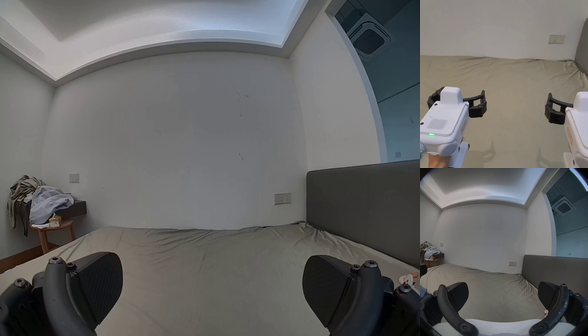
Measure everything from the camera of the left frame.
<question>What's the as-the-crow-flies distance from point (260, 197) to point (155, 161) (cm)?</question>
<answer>101.3</answer>
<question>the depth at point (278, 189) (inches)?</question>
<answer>54.7</answer>
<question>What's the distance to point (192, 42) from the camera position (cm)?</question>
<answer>136.7</answer>
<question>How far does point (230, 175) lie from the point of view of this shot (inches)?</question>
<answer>55.2</answer>
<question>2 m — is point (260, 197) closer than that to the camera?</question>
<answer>Yes</answer>
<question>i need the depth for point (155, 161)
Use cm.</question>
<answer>141.5</answer>
